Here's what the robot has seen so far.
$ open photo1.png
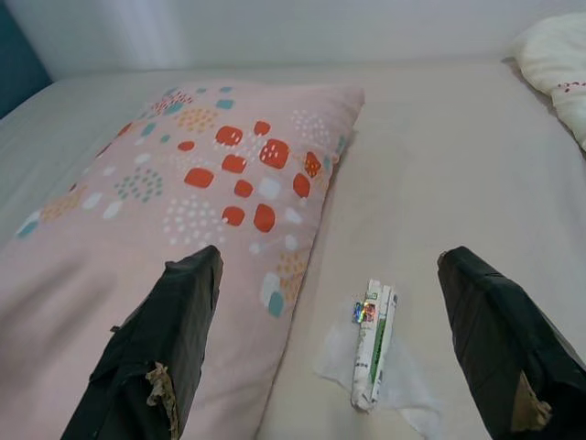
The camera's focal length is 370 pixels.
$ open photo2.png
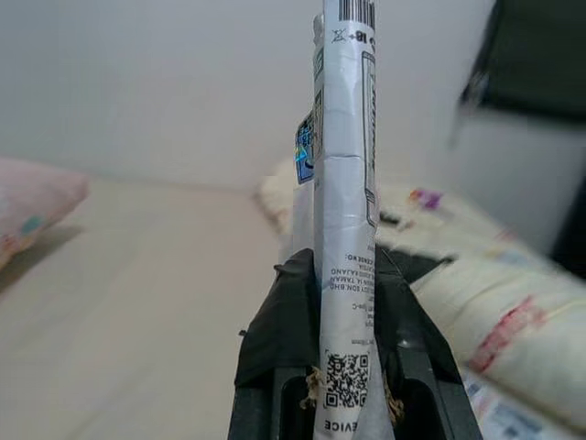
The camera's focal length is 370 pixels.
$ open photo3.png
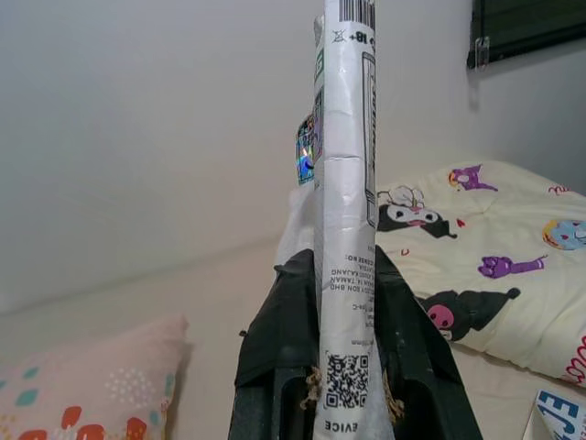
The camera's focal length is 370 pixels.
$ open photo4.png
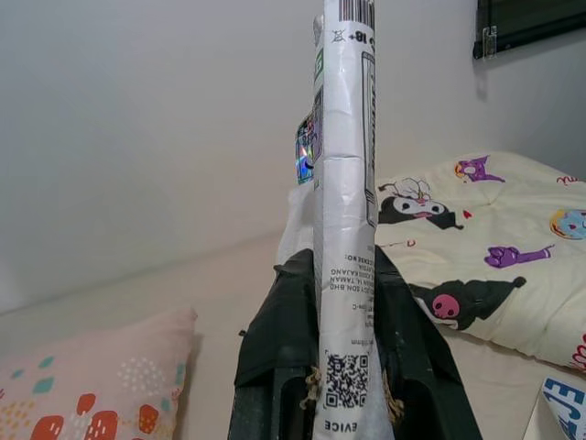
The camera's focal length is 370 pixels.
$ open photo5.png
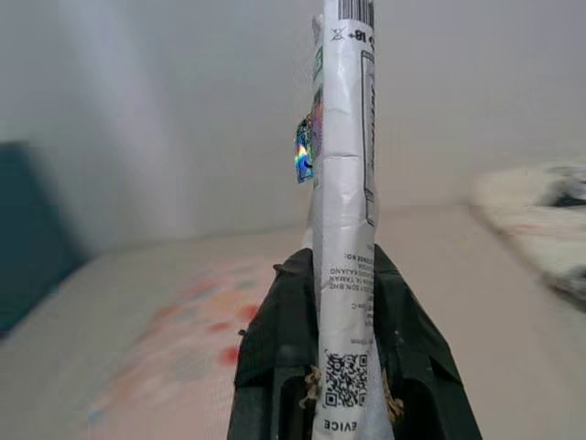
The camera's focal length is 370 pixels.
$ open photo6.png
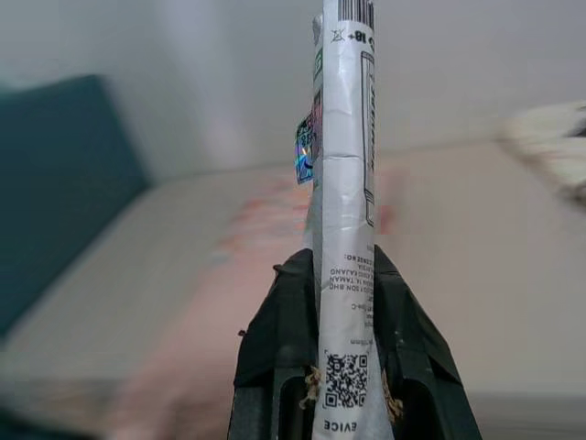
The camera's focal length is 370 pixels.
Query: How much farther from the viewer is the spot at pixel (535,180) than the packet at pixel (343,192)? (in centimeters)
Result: 78.5 cm.
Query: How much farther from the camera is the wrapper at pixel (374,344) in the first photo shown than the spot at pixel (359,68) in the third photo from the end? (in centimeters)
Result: 30.6 cm.
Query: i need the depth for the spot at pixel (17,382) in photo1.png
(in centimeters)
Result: 27.5 cm.
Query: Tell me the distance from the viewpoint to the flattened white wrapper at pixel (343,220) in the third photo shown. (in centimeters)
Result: 7.6 cm.
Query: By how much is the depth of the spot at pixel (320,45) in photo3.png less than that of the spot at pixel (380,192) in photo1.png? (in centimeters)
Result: 47.5 cm.
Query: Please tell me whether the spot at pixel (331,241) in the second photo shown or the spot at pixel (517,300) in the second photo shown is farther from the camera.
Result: The spot at pixel (517,300) in the second photo shown.
